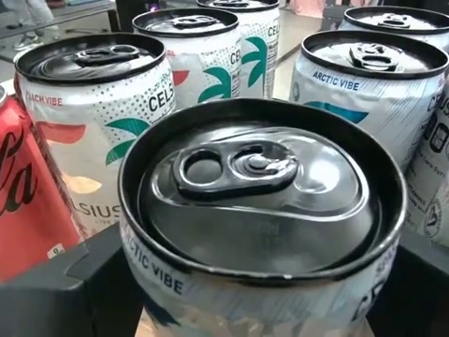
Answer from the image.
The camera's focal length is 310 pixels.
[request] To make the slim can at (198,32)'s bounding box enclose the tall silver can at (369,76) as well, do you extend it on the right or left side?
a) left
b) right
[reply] b
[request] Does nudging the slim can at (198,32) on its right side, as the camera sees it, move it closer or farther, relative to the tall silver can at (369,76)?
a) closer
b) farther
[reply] b
